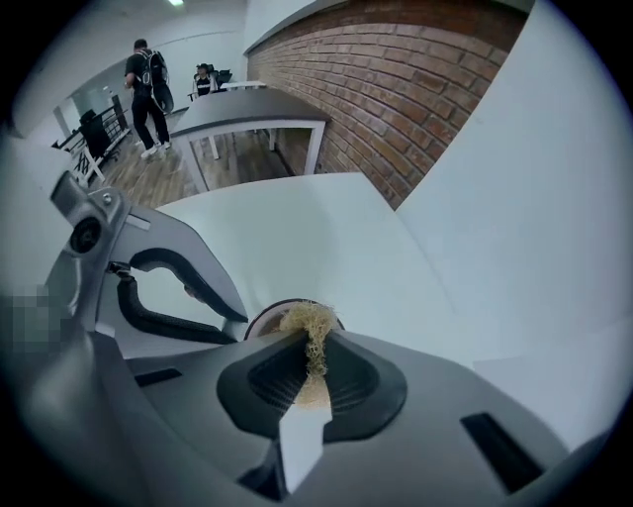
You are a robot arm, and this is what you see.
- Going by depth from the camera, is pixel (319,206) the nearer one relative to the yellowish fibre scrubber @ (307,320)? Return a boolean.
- False
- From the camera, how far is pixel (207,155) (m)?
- Pixel (207,155) sits about 1.350 m away.
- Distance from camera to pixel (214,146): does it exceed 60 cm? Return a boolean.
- True
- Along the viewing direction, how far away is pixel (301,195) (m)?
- Approximately 0.291 m.
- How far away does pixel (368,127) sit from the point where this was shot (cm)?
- 49.8 cm from the camera.
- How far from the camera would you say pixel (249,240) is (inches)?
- The camera is 8.8 in from pixel (249,240).
